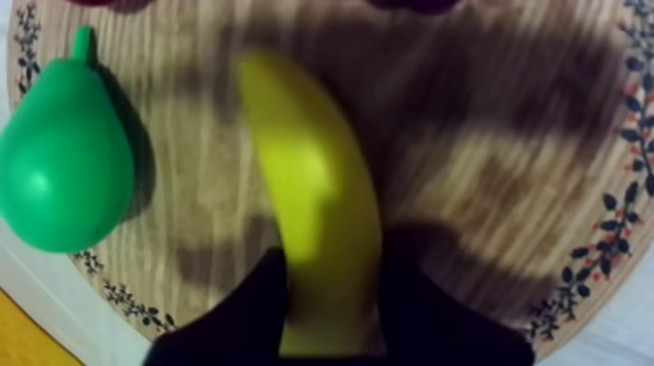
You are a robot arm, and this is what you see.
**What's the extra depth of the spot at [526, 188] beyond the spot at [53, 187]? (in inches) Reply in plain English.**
From the camera, the spot at [526, 188] is more distant than the spot at [53, 187] by 0.9 inches.

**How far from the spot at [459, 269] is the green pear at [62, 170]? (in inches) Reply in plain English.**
The distance of the green pear at [62, 170] from the spot at [459, 269] is about 6.3 inches.

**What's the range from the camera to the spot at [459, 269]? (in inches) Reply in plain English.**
Measured from the camera, the spot at [459, 269] is 5.9 inches away.

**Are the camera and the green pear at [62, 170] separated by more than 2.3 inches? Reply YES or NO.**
YES.

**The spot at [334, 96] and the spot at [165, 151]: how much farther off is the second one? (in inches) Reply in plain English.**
The front-to-back separation from the spot at [334, 96] back to the spot at [165, 151] is 0.9 inches.

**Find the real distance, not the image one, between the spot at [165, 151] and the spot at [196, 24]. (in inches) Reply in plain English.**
The 3D distance between the spot at [165, 151] and the spot at [196, 24] comes to 2.3 inches.

